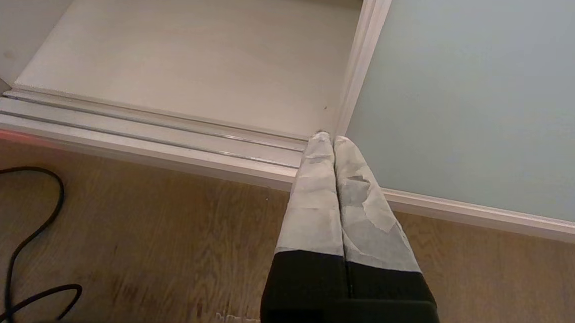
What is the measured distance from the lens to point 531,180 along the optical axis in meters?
0.512

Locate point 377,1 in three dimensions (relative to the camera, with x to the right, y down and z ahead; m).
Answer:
(0.079, -0.140, 0.278)

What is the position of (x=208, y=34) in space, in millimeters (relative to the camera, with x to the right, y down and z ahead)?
(-197, -317, 807)

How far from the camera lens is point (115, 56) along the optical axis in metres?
0.770

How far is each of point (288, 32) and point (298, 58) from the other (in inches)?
3.39

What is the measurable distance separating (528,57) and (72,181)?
83.6 centimetres

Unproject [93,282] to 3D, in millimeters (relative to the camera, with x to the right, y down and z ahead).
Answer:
(-376, 235, 636)

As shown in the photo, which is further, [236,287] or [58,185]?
[58,185]

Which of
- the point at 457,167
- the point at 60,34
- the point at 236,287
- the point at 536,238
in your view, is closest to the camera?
the point at 457,167

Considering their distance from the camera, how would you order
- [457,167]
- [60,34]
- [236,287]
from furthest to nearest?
[60,34] → [236,287] → [457,167]

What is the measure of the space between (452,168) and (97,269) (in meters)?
0.691

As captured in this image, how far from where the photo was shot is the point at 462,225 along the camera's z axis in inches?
27.48

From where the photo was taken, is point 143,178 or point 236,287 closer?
point 236,287

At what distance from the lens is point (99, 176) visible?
0.727 meters

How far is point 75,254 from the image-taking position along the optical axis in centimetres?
65.6

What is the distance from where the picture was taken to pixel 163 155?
692 millimetres

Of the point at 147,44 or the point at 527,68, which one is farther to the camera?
the point at 147,44

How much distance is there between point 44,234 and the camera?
0.670 meters

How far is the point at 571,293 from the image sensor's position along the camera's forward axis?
649mm

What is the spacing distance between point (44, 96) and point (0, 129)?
0.118 meters

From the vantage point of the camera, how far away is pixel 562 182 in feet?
1.652

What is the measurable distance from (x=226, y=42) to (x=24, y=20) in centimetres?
43.6

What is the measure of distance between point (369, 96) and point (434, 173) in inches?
9.09
